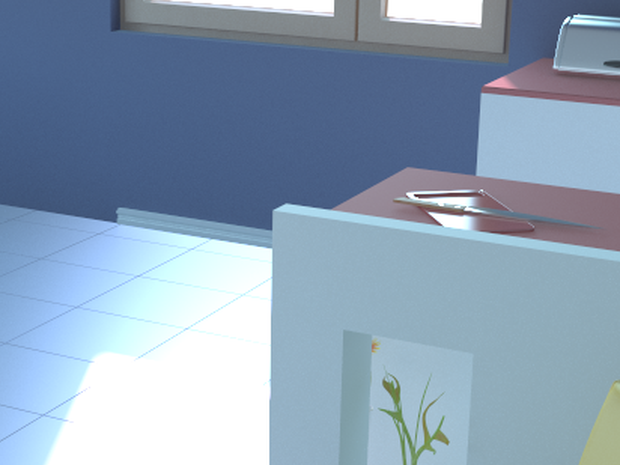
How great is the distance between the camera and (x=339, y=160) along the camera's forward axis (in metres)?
4.51

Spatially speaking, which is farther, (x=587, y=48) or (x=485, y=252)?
(x=587, y=48)

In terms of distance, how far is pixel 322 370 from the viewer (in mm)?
2162

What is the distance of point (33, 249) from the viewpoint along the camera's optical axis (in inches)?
182

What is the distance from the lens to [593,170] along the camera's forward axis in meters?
3.54

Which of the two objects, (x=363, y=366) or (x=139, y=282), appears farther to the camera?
(x=139, y=282)

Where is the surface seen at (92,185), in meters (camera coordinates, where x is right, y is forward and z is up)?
(-0.81, 4.97, 0.17)

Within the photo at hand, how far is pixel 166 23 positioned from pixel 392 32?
0.86 metres

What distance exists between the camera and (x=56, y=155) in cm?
501

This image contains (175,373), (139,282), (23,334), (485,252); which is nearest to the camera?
(485,252)

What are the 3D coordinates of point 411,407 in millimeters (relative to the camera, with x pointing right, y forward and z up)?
(190, 2517, -328)

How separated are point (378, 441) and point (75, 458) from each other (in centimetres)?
84

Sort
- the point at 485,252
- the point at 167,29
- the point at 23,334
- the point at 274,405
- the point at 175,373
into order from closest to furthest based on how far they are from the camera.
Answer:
the point at 485,252 → the point at 274,405 → the point at 175,373 → the point at 23,334 → the point at 167,29

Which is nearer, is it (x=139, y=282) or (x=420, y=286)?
(x=420, y=286)

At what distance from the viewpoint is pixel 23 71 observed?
4982 mm

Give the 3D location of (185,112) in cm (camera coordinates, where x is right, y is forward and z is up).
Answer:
(-44, 472, 43)

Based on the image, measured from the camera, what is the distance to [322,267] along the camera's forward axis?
2.12 meters

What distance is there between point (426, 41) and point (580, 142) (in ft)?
3.09

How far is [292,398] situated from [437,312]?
0.31m

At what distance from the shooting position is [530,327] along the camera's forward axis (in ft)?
6.53

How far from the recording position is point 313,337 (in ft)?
7.07

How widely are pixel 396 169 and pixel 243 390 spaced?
1.23 metres

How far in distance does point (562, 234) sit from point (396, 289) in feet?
1.09
